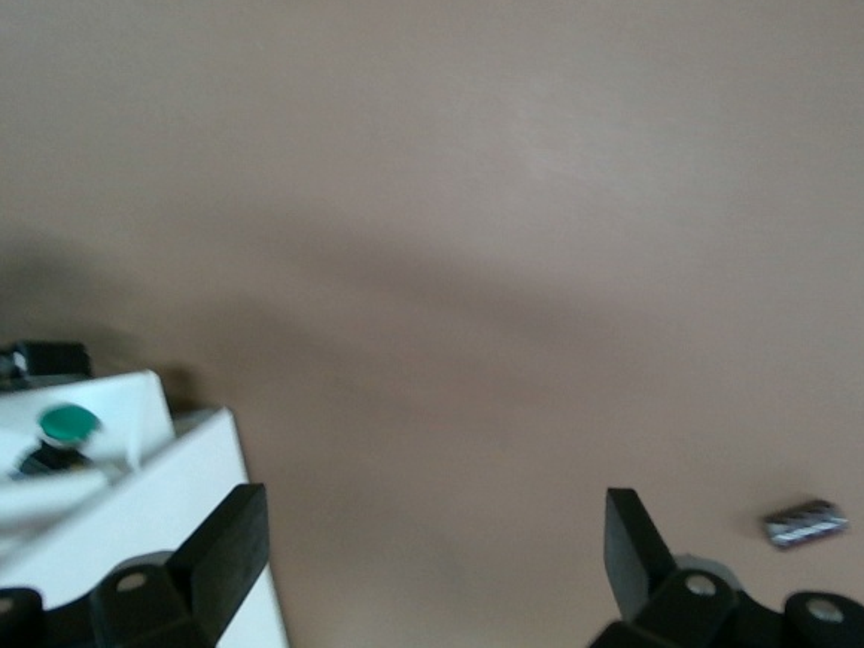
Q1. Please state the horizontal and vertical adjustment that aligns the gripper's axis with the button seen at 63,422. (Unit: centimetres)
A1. Move 29.5 cm left and 6.6 cm down.

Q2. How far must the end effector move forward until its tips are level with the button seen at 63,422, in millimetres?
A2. That'd be 255 mm.

